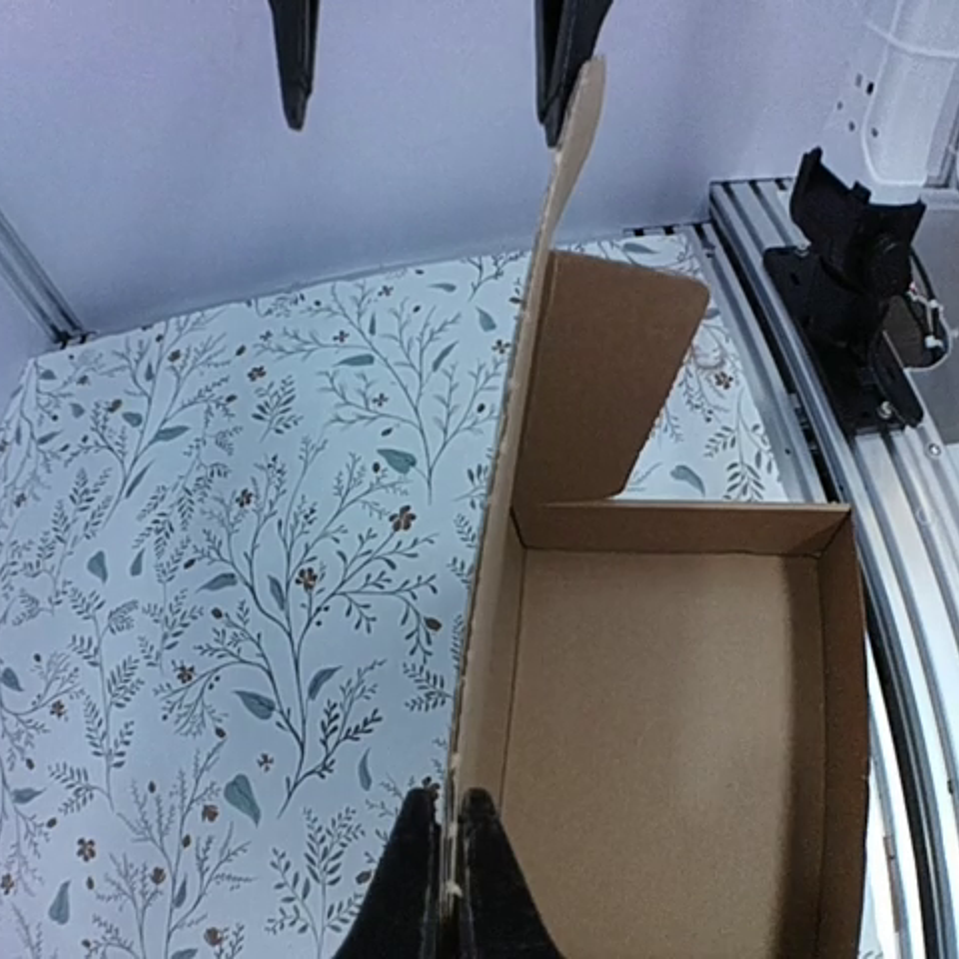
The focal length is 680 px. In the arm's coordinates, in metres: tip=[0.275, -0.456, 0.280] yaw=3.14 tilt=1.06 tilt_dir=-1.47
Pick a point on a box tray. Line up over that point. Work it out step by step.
Box tray: at (670, 740)
Where the gripper would land: (547, 867)
Offset right in the picture ≈ 0.069 m
Offset up in the picture ≈ 0.061 m
Picture right, in the arm's axes = (cos(yaw), sin(yaw)) = (cos(3.14), sin(3.14)) = (-1.000, 0.002)
Picture up, in the arm's axes = (-sin(yaw), cos(yaw)) = (-0.002, -1.000)
Move = offset right × picture right + offset up × picture up = 0.069 × (-1.000, 0.002) + 0.061 × (-0.002, -1.000) = (-0.069, -0.061) m
Goal = tip + move = (0.275, -0.456) + (-0.069, -0.061) = (0.206, -0.517) m
Length of the move = √((-0.069)² + (-0.061)²) = 0.092 m
Lined up before the move (within 0.02 m)? 0.092 ≥ 0.02, so no
